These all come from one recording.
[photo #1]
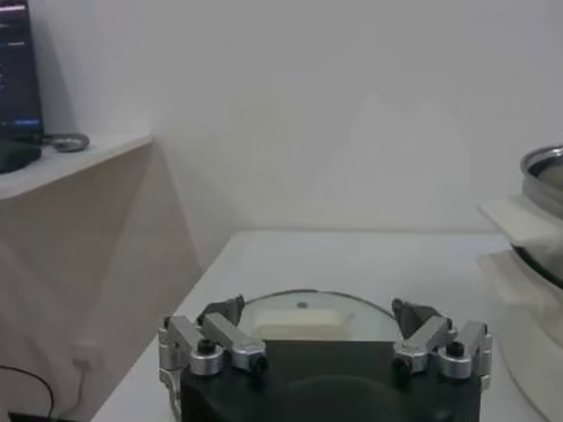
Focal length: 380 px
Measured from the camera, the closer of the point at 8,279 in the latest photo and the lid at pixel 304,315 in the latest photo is the lid at pixel 304,315 in the latest photo.
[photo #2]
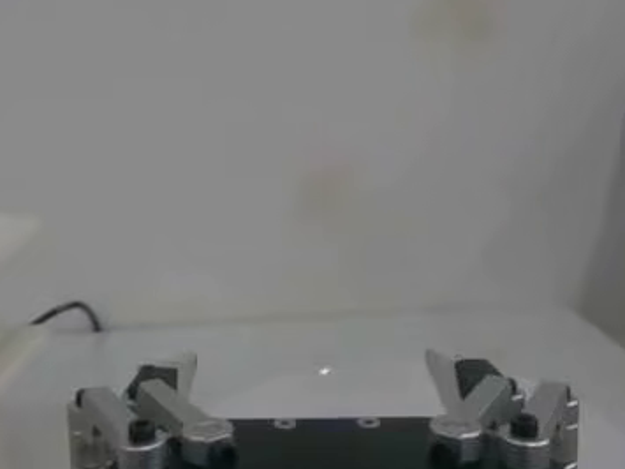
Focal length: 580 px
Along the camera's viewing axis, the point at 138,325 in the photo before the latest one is 0.959 m out.
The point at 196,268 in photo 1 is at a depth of 0.862 m.
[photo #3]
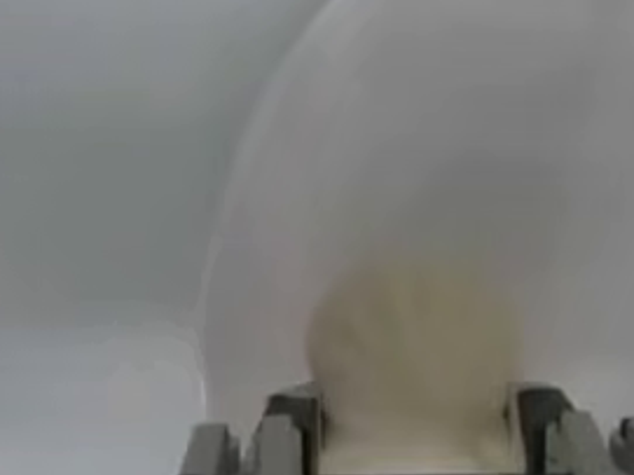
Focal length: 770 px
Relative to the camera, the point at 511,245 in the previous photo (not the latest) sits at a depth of 0.652 m.
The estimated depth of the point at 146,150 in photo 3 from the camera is 0.257 m.
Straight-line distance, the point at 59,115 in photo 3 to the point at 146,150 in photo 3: 0.030 m.
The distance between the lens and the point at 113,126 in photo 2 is 0.589 m.
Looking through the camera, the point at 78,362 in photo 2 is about 0.564 m away.
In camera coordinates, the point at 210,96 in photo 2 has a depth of 0.589 m.
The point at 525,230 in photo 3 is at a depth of 0.247 m.
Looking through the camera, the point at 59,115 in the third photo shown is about 0.258 m away.
